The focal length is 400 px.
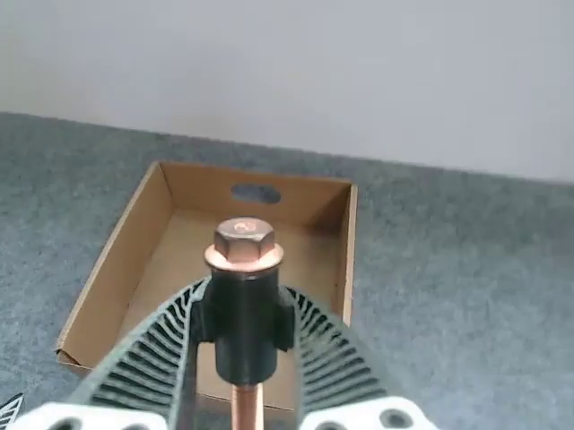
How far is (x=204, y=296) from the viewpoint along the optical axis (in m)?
0.114

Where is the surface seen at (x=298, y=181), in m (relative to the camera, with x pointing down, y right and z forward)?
(-0.031, 0.005, 0.371)

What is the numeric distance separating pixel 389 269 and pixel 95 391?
0.333m

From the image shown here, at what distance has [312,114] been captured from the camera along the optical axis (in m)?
0.473

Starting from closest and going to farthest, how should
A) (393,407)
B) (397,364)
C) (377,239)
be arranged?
(393,407) → (397,364) → (377,239)

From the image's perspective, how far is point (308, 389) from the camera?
0.274 ft

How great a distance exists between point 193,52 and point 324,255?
26.1 centimetres

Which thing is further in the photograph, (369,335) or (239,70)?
(239,70)

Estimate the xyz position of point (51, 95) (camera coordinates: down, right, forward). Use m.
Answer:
(-0.153, -0.307, 0.516)

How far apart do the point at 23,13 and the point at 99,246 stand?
27.3 cm

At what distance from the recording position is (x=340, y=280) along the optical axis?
342 millimetres

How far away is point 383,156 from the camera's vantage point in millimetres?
499

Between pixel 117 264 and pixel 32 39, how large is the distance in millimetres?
314

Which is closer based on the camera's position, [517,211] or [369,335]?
[369,335]

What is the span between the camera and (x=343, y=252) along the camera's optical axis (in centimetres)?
34.4

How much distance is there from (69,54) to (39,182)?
0.502 feet

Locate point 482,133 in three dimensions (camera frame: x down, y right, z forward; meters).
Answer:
(-0.092, 0.213, 0.458)

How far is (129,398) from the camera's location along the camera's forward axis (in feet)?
0.259

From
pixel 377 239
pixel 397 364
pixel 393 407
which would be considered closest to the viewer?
pixel 393 407

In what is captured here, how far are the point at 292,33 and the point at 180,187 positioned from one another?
0.630 feet

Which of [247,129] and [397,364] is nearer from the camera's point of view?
[397,364]

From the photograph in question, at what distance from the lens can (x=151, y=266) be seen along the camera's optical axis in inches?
14.98

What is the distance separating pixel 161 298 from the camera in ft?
1.177
